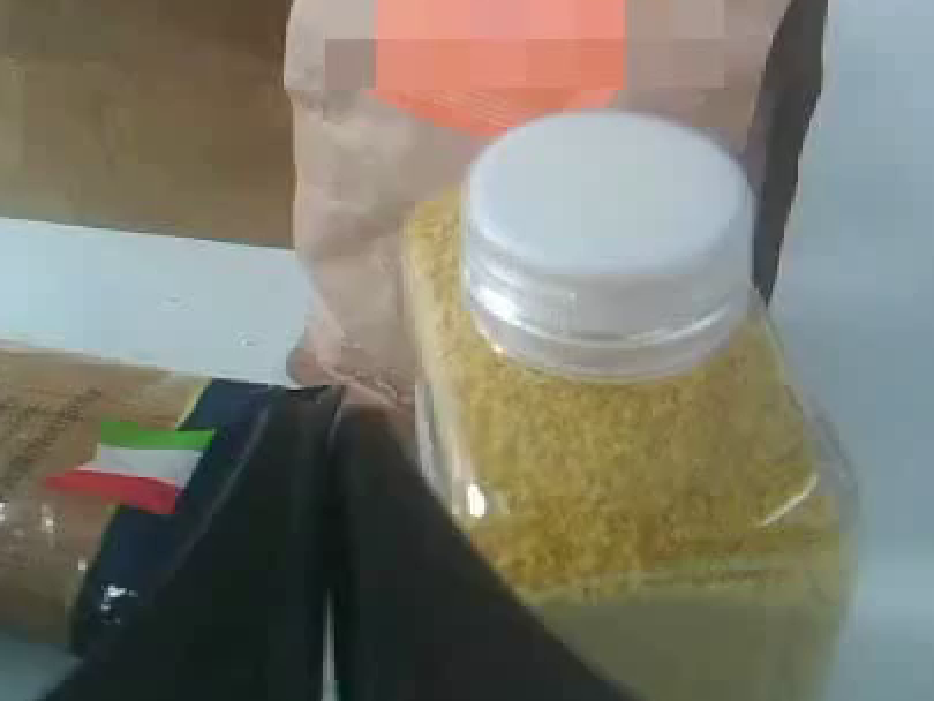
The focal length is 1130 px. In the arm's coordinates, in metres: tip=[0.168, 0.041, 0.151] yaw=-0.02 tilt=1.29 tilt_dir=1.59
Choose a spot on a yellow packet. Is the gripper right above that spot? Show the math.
Yellow packet: at (623, 446)
Where the gripper would land: below the image
Error right in the image ≈ 0.038 m
Error up in the image ≈ 0.030 m
Image right, in the arm's axes = (cos(yaw), sin(yaw)) = (cos(-0.02), sin(-0.02)) = (1.000, -0.020)
Image up, in the arm's axes = (-sin(yaw), cos(yaw)) = (0.020, 1.000)
Move = error right × image right + error up × image up = 0.038 × (1.000, -0.020) + 0.030 × (0.020, 1.000) = (0.039, 0.029) m
New position = tip + move = (0.168, 0.041) + (0.039, 0.029) = (0.207, 0.070) m
Length of the move = √(0.039² + 0.029²) = 0.049 m
Lined up (within 0.02 m)? 0.049 ≥ 0.02, so no
